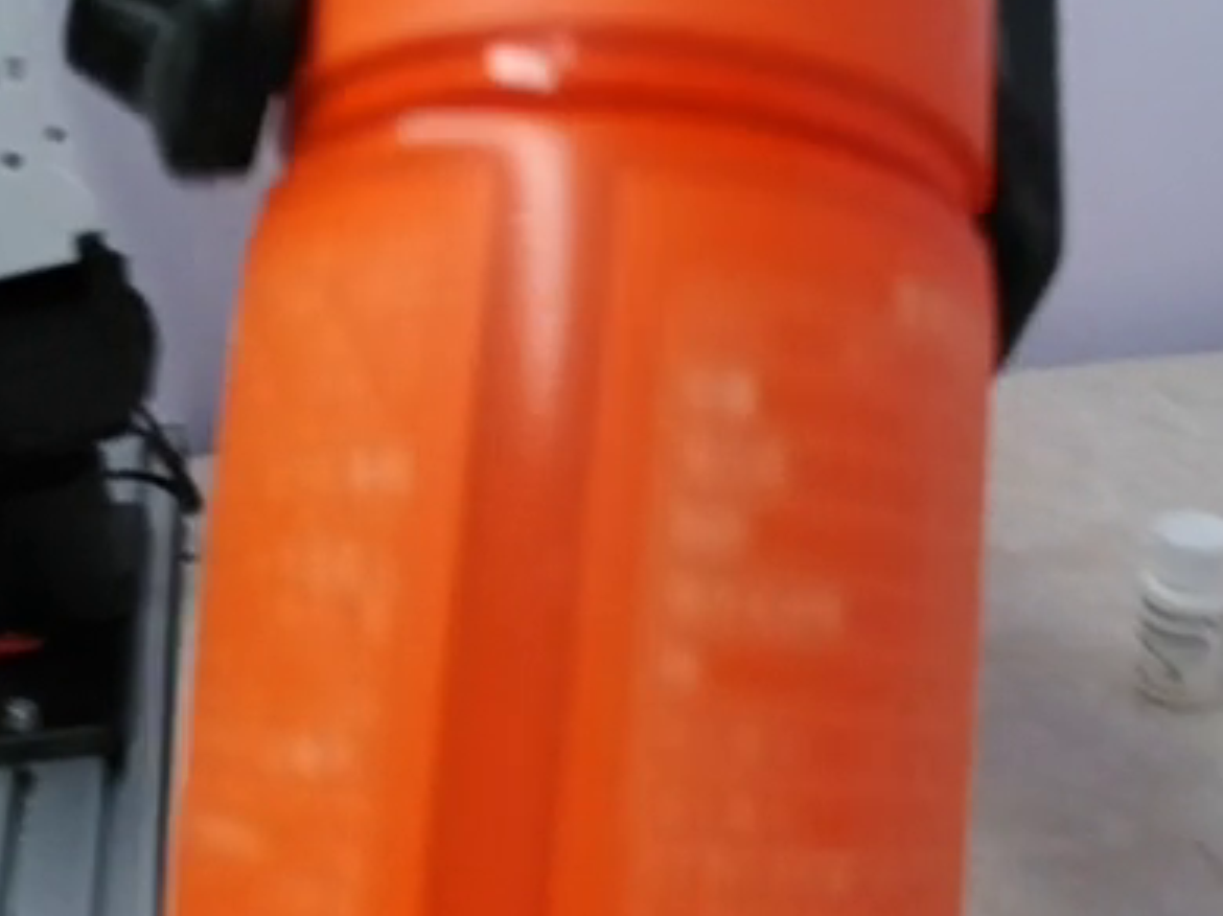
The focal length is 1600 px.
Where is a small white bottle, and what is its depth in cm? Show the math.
Location: (1193, 547)
Opposite edges: (1180, 707), (1195, 513)
Span in pixels = √((1195 - 1180)² + (707 - 513)²) = 195 px
Physical span ≈ 6.6 cm
Distance from the camera = focal length · physical span / span in pixels = 1600 · 6.6 / 195 = 54.2 cm
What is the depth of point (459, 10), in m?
0.089
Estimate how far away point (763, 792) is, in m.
0.082
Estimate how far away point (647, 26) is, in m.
0.087
